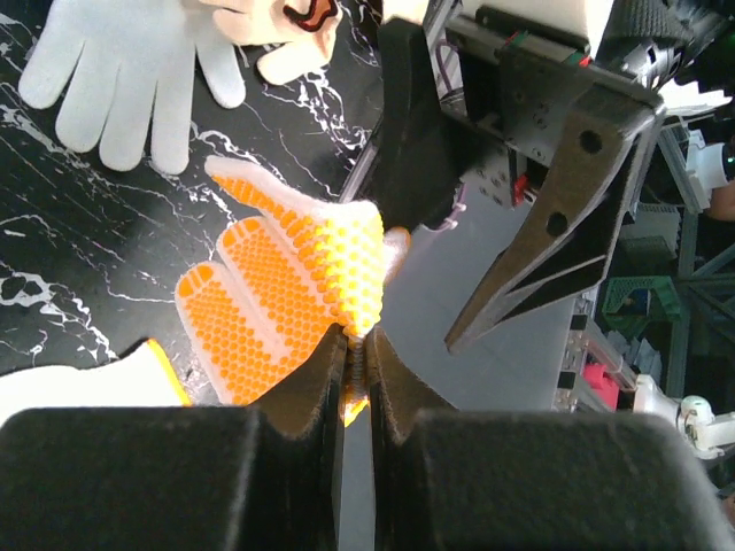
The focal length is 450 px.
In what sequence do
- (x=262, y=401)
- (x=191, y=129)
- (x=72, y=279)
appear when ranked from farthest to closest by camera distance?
(x=191, y=129)
(x=72, y=279)
(x=262, y=401)

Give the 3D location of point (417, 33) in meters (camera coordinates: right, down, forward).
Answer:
(0.023, -0.098, 0.178)

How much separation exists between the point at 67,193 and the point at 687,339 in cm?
380.6

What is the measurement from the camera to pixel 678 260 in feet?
10.883

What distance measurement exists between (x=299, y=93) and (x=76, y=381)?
0.323 m

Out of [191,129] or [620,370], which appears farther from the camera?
[620,370]

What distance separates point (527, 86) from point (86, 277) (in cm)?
30.6

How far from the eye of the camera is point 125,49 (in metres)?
0.338

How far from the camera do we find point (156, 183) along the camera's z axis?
1.161ft

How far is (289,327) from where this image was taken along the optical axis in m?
0.155

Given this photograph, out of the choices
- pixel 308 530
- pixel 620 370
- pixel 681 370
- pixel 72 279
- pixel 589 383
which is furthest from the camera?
pixel 681 370

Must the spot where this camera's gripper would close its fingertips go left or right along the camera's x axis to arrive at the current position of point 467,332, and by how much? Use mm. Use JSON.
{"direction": "right", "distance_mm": 48}

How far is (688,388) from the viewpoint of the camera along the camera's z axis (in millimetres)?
3021

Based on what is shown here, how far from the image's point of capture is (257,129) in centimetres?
41.6

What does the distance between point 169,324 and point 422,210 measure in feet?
0.738

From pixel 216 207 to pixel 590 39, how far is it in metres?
0.310

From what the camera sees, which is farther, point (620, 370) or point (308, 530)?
point (620, 370)

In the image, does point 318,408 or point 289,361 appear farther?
point 289,361

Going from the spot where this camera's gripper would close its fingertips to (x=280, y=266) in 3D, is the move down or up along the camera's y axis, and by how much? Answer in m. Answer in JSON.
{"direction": "up", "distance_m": 0.023}

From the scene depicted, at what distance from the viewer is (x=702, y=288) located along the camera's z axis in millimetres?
3217

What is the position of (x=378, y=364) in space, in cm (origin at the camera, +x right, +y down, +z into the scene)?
(0.5, 2.0, 10.5)

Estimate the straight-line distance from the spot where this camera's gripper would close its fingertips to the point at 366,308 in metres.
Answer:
0.011

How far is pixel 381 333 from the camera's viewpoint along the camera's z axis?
0.135 m

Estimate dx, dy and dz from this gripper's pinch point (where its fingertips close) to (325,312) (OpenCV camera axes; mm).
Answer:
(-10, -8, 0)

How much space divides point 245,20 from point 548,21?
0.327 m

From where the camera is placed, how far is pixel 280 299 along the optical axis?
0.159 metres

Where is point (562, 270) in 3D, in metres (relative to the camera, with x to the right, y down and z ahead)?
(0.088, -0.004, 0.194)
